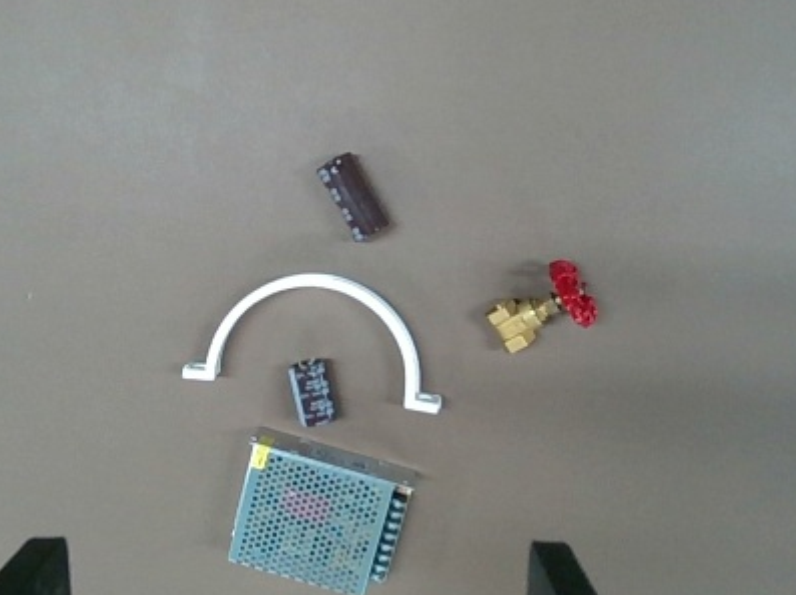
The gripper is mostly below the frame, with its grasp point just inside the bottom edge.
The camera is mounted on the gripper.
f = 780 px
Input: Left or right: which way must the jaws travel to line up with the white curved clamp @ (x=205, y=371)?
Output: left
Input: Tell me how much farther the gripper must advance to line up with the white curved clamp @ (x=205, y=371). In cm, please. Leave out the unit.
Output: 42.9
